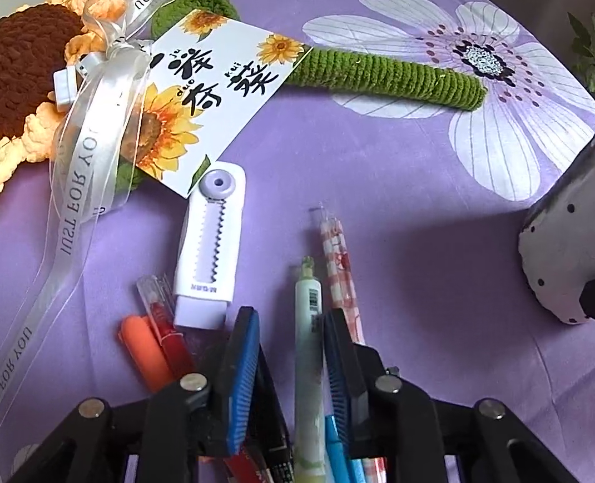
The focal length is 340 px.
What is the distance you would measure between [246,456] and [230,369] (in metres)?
0.05

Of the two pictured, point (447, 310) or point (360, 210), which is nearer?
point (447, 310)

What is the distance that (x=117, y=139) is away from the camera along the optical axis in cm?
13.2

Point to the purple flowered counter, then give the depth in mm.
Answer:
[405, 214], 156 mm

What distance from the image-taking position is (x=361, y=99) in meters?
0.19

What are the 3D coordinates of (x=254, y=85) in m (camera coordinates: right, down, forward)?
(-0.022, -0.079, 0.160)

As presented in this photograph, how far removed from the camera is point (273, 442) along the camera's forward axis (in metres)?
0.11

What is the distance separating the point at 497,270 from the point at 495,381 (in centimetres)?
5.2

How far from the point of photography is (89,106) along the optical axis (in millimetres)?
120

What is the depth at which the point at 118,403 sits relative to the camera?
12.2 centimetres

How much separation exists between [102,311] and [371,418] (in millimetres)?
129

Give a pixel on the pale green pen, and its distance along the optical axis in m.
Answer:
[310,369], 0.114 m

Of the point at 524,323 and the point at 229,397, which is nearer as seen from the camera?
the point at 229,397

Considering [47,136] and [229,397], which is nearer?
[229,397]

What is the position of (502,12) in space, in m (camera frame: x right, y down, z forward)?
(0.212, -0.234, 0.244)

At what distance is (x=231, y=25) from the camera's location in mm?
172

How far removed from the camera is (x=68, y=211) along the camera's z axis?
132 mm

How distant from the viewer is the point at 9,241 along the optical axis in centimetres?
15.7

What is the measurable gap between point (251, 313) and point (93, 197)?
0.09m
